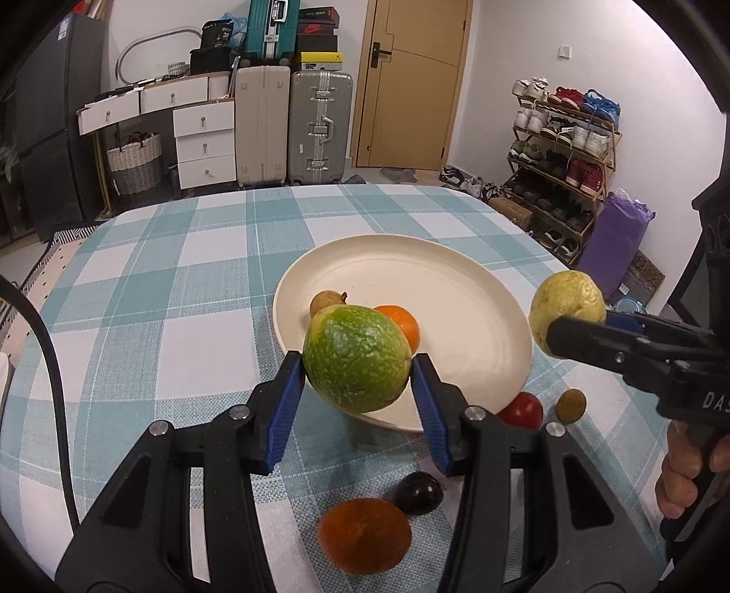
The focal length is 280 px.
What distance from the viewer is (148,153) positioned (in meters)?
1.18

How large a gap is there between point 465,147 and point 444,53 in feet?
3.40

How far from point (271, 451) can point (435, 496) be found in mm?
88

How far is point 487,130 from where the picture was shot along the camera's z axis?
2152mm

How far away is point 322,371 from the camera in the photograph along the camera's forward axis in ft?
0.35

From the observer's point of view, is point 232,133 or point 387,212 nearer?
point 387,212

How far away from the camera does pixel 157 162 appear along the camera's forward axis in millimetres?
1280

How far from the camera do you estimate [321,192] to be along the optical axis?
1.405 feet

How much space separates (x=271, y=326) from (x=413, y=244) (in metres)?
0.16

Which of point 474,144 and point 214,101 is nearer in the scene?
point 214,101

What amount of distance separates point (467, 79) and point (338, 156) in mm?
1889

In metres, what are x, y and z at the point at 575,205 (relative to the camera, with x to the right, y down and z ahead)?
(1.363, -0.511, 1.313)

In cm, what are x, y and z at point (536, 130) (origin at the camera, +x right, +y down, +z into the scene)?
(115.7, -100.6, 133.0)

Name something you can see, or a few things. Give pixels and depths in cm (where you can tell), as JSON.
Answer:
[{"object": "shoe rack", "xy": [561, 160], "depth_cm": 134.9}, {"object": "cream plate", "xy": [456, 292], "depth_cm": 25.1}, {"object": "orange fruit", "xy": [363, 535]}, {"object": "green mottled fruit", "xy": [355, 358], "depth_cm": 10.3}]

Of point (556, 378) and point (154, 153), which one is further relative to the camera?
point (154, 153)

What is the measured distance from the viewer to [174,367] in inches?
6.36

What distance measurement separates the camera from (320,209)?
0.38 m

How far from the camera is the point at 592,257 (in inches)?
44.18
